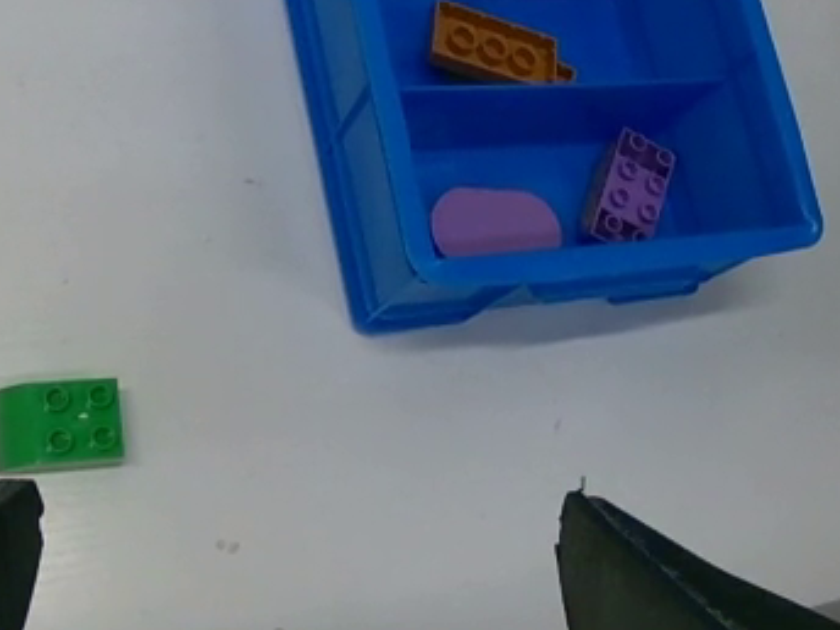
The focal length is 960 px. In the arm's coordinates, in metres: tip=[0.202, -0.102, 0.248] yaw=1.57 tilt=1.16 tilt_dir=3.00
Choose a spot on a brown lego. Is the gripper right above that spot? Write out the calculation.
Brown lego: pixel (474, 45)
Going straight down, the gripper lands at: (125, 595)
Offset right in the picture ~ 0.141 m
Offset up in the picture ~ 0.250 m
Picture right, in the arm's axes = (cos(yaw), sin(yaw)) = (cos(1.57), sin(1.57)) = (0.001, 1.000)
Picture up, in the arm's axes = (-sin(yaw), cos(yaw)) = (-1.000, 0.001)
Move = offset right * picture right + offset up * picture up = 0.141 * (0.001, 1.000) + 0.250 * (-1.000, 0.001) = (-0.250, 0.141) m
Goal = tip + move = (0.202, -0.102) + (-0.250, 0.141) = (-0.048, 0.039) m
Distance to move = sqrt((-0.250)**2 + 0.141**2) = 0.287 m
Lined up (within 0.02 m)? 0.287 >= 0.02, so no
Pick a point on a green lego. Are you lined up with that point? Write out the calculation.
Green lego: pixel (52, 423)
Going straight down, the gripper lands at: (125, 595)
Offset right in the picture ~ -0.032 m
Offset up in the picture ~ 0.062 m
Picture right, in the arm's axes = (cos(yaw), sin(yaw)) = (cos(1.57), sin(1.57)) = (0.001, 1.000)
Picture up, in the arm's axes = (-sin(yaw), cos(yaw)) = (-1.000, 0.001)
Move = offset right * picture right + offset up * picture up = -0.032 * (0.001, 1.000) + 0.062 * (-1.000, 0.001) = (-0.062, -0.032) m
Goal = tip + move = (0.202, -0.102) + (-0.062, -0.032) = (0.140, -0.134) m
Distance to move = sqrt((-0.062)**2 + (-0.032)**2) = 0.070 m
Lined up (within 0.02 m)? 0.070 >= 0.02, so no
